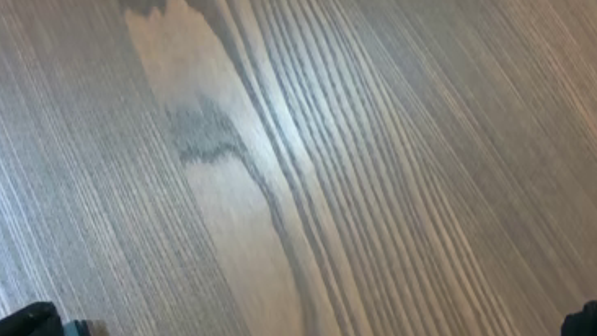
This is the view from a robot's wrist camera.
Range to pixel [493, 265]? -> 13.5 in
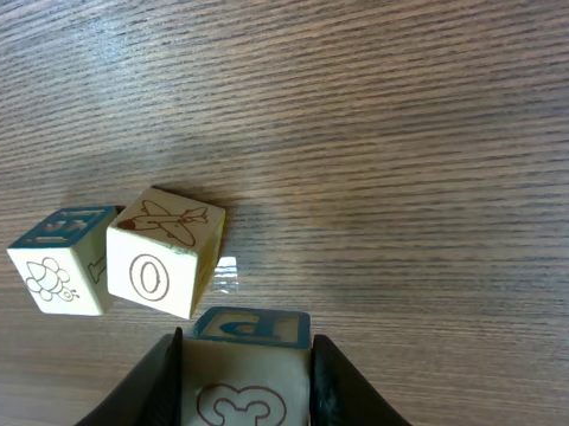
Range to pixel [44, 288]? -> 5.1 in
